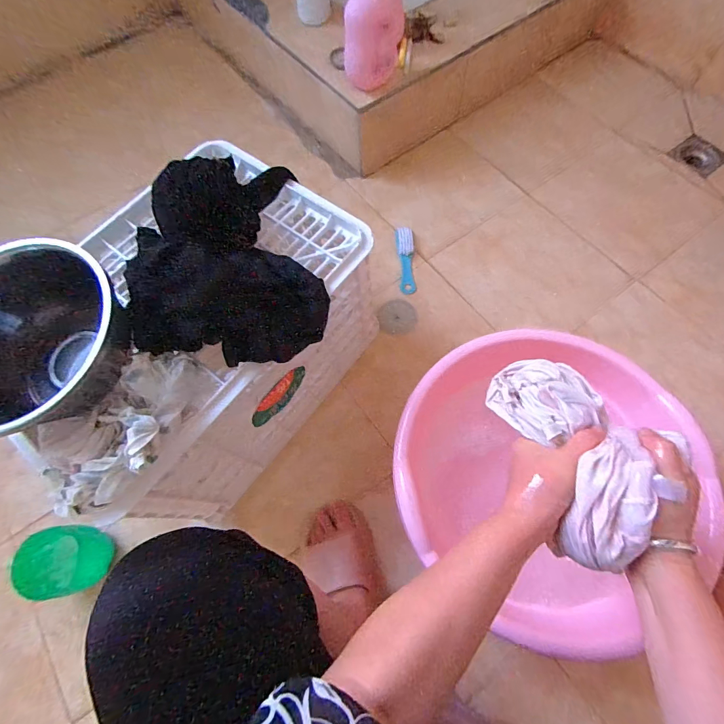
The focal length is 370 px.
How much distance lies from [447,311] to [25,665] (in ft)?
2.995

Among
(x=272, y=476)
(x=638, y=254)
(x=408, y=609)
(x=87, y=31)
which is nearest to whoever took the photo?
(x=408, y=609)

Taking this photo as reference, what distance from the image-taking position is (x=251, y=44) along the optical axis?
3.020 feet

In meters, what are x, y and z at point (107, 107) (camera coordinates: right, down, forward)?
(-0.710, -0.710, 1.041)

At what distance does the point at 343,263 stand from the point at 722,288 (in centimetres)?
77.6

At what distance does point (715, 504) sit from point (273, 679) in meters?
0.533

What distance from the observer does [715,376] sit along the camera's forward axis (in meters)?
0.661

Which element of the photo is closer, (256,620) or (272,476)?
(256,620)

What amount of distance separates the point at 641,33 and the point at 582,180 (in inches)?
22.52

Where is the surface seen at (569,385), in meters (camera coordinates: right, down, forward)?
(0.193, 0.022, 0.348)

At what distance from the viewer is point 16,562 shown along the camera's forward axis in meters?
0.500

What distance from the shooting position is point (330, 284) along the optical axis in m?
0.470

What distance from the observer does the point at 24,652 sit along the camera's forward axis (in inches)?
22.88

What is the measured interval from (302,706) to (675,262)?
971 millimetres

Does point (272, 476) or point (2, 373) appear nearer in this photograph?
point (2, 373)

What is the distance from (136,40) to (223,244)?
1031mm

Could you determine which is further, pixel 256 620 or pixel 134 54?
pixel 134 54

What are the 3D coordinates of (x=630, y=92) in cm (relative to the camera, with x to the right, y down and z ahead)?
(76.9, -77.3, 106.9)

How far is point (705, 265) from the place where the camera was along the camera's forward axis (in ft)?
2.481

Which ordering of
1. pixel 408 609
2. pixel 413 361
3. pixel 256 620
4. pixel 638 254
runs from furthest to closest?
pixel 638 254, pixel 413 361, pixel 256 620, pixel 408 609

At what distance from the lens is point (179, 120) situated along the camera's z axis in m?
1.103

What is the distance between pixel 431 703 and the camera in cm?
25.9

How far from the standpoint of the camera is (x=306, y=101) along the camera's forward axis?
86.5 centimetres
